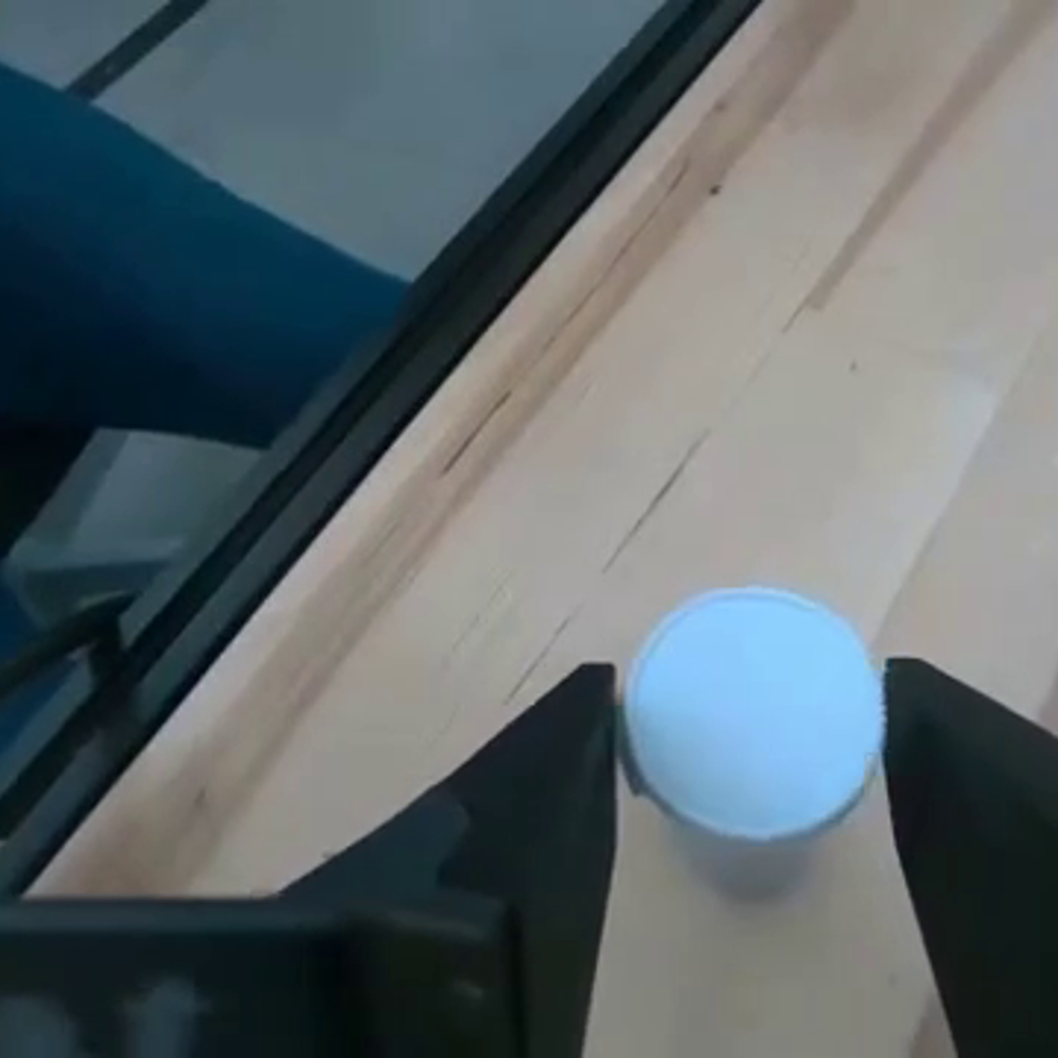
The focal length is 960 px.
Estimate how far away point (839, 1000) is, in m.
0.136
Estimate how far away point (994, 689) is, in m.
0.155
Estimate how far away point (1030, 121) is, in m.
0.213
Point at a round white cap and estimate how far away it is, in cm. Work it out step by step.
Position in the image: (756, 680)
Edges: (624, 714), (883, 714)
Size in the image = 883 − 624 = 259 px
Real size ≈ 2.6 cm
Depth = focal length × real size ÷ size in the image = 960 × 2.6 ÷ 259 = 9.6 cm
